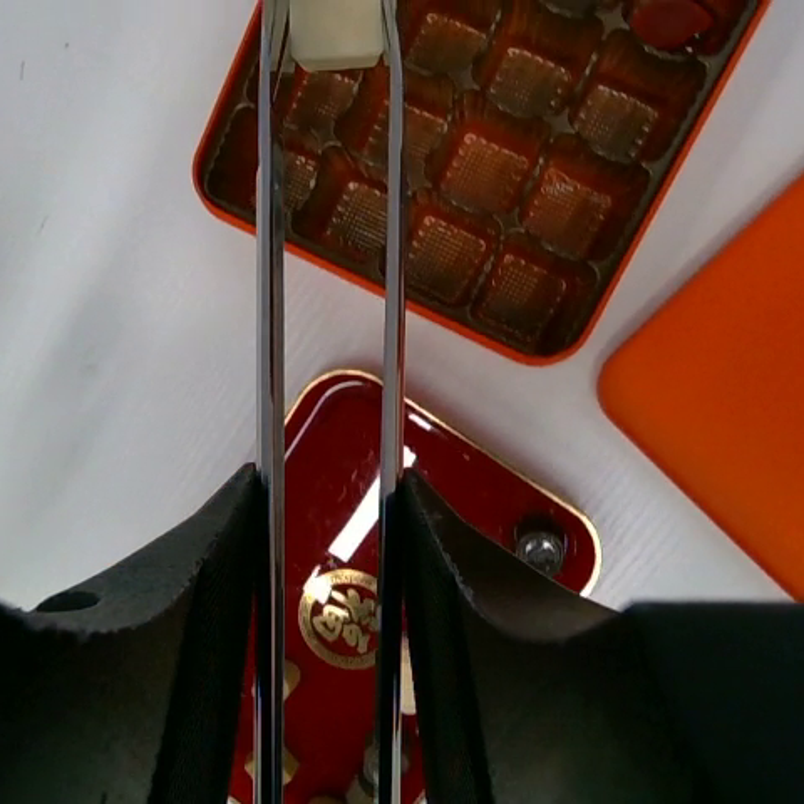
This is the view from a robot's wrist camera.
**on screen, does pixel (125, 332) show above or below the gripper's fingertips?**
above

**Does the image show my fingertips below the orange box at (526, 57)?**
yes

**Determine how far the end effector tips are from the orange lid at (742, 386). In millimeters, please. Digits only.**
245

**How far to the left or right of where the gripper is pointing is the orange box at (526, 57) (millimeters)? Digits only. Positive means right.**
87

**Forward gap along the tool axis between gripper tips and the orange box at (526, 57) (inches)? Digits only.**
9.1

